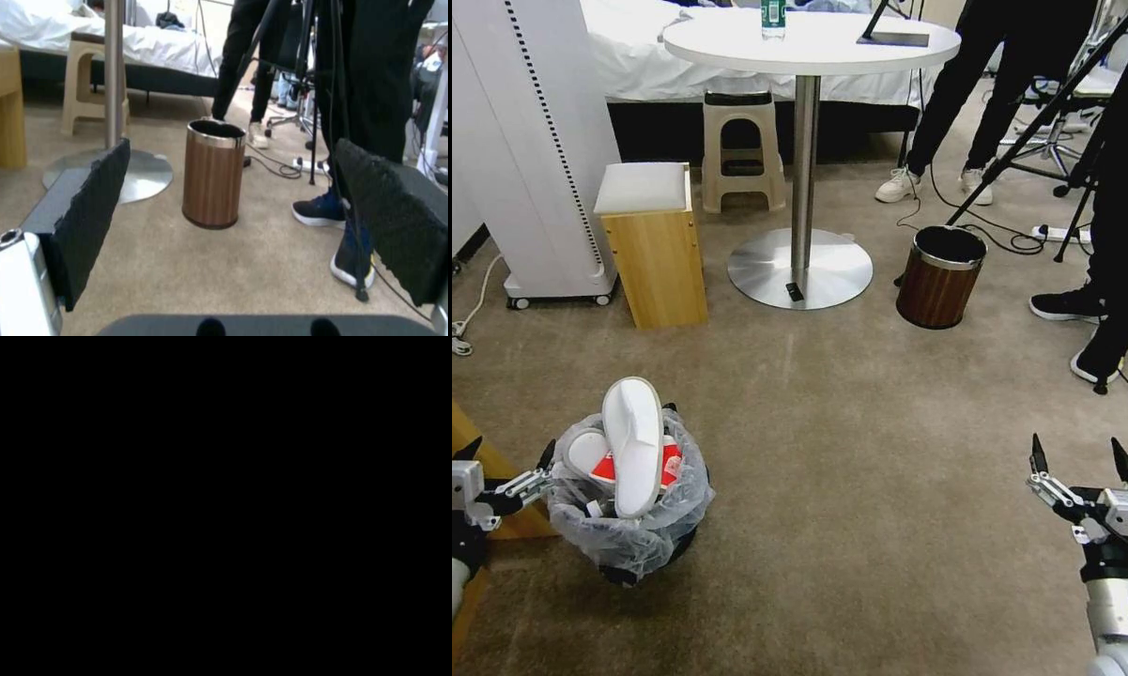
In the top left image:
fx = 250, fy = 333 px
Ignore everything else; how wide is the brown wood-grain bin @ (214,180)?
Somewhere near 8.7 inches.
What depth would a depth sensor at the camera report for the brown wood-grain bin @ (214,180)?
Around 36.3 inches.
